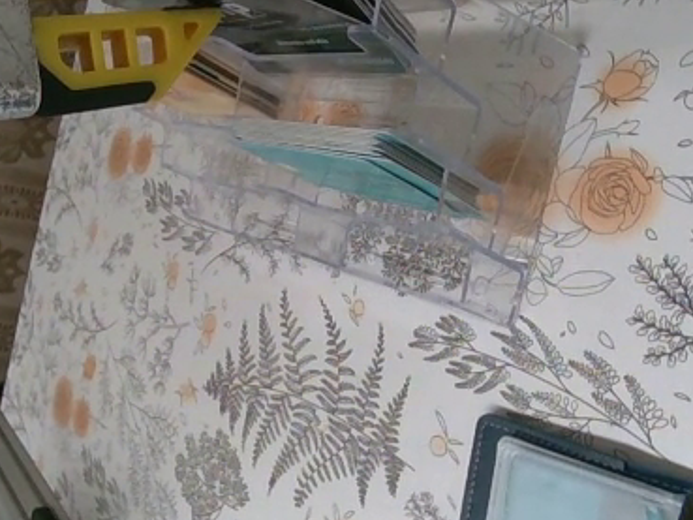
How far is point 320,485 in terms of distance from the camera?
0.34m

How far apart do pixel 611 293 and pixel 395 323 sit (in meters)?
0.10

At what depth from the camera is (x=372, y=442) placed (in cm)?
31.6

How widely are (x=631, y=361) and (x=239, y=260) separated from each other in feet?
0.76

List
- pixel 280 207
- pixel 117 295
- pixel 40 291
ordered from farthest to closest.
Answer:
pixel 40 291, pixel 117 295, pixel 280 207

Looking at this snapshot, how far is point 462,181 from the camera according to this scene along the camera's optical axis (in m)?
0.24

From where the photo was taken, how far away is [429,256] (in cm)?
30.4

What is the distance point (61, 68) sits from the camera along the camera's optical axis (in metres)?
0.18

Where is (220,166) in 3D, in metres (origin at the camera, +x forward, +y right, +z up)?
(0.432, -0.075, 0.056)

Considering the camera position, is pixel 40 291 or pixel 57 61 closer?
pixel 57 61

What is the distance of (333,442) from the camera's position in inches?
13.16

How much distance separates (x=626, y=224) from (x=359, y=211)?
128mm

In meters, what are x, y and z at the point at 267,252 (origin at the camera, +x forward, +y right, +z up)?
(0.390, -0.042, 0.004)

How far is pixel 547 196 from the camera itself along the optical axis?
26.7 cm

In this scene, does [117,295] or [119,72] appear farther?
[117,295]

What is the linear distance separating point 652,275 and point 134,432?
13.98 inches

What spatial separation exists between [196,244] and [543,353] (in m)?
0.25

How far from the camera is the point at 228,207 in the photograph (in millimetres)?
424

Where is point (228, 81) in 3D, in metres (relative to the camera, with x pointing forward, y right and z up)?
(0.292, -0.048, 0.072)

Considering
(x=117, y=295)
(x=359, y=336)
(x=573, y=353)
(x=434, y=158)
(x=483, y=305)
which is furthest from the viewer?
(x=117, y=295)

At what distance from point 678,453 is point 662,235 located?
0.07m

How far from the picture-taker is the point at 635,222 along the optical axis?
0.24 m

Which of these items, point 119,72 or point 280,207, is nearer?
point 119,72
